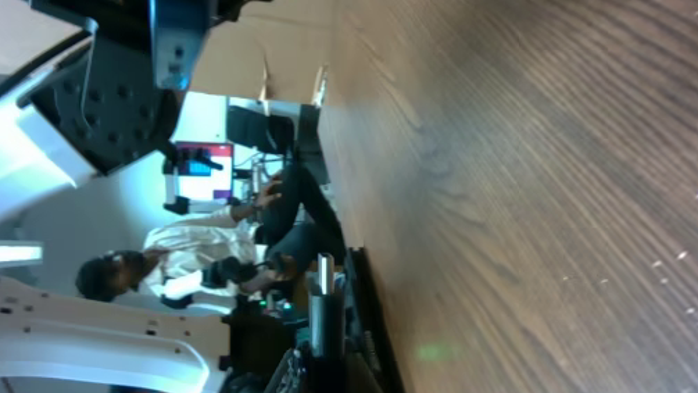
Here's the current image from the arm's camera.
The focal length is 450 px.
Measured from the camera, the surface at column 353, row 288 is 50.6 cm away.
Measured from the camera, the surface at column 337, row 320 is 9.2 cm away.
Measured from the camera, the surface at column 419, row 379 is 36.7 cm away.
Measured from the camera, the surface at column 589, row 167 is 21.0 cm away.
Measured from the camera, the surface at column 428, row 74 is 38.8 cm away.
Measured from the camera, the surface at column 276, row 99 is 83.1 cm away.
